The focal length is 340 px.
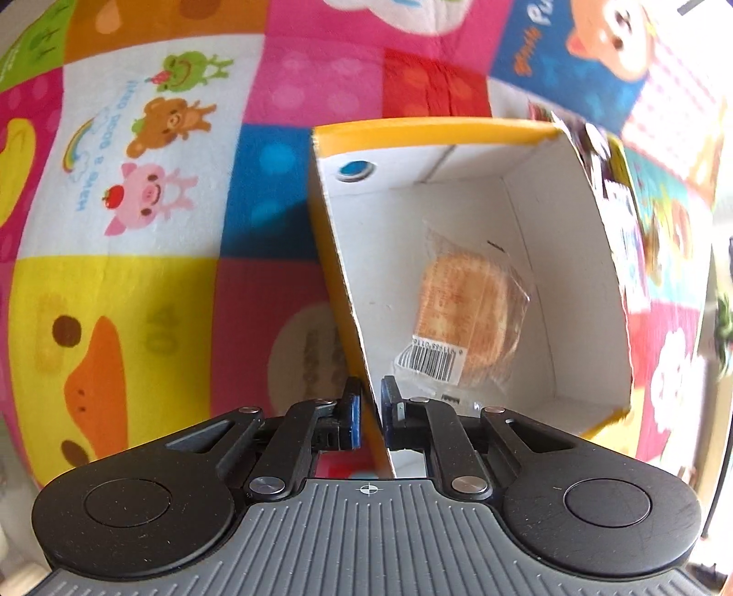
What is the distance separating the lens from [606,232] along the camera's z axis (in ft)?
0.53

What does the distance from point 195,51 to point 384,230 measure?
219 mm

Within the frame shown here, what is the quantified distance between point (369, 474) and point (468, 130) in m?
0.20

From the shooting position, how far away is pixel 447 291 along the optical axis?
0.620 feet

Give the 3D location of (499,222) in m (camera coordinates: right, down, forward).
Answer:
(0.088, -0.053, 0.212)

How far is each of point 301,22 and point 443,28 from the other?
4.62 inches

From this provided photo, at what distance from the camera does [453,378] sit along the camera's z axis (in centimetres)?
19.3

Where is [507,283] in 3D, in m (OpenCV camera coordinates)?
(0.086, -0.012, 0.197)

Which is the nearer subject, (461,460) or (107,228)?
(461,460)

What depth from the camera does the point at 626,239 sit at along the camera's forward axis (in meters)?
0.24

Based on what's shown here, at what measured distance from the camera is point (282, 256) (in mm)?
202

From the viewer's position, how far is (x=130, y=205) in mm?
182

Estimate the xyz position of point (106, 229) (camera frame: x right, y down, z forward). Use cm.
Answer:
(-17.5, -4.9, 17.7)

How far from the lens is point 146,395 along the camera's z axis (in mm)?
171

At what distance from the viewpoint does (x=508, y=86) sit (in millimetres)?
256

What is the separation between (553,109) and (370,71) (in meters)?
0.19

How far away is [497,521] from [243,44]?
12.34 inches

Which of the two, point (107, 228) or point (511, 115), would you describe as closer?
point (107, 228)

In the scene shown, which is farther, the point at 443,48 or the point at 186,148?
the point at 443,48

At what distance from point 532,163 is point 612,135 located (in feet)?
0.76

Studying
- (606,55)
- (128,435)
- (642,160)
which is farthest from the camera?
(642,160)

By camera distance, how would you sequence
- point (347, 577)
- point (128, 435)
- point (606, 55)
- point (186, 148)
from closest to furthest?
point (347, 577) → point (128, 435) → point (186, 148) → point (606, 55)

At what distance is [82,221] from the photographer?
0.17m
